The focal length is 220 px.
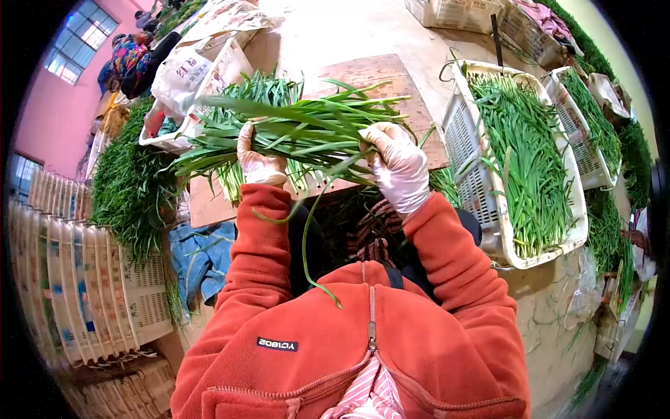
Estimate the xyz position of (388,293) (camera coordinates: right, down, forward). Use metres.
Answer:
(0.062, 0.098, 0.242)

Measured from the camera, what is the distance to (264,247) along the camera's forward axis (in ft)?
1.017

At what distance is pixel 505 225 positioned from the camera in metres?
0.418

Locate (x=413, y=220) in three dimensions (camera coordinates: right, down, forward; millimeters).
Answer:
(97, 10, 263)

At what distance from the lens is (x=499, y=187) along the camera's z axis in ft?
1.429

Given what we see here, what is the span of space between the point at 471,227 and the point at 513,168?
0.984 ft

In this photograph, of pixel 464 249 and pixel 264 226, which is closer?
pixel 464 249

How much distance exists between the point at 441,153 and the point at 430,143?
1.50 inches

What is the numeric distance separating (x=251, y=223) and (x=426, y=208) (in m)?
0.247

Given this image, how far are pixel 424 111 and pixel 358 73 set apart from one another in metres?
0.240

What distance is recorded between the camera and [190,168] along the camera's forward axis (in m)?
0.316

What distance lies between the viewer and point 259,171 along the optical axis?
0.310 m

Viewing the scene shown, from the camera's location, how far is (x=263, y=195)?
0.301 m

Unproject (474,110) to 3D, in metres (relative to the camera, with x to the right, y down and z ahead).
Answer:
(0.393, -0.294, 0.471)

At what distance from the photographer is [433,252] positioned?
0.265 m

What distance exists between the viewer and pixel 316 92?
561mm

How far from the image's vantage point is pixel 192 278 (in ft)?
2.875

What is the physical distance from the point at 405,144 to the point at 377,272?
0.810 feet

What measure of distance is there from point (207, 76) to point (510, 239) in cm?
125.4
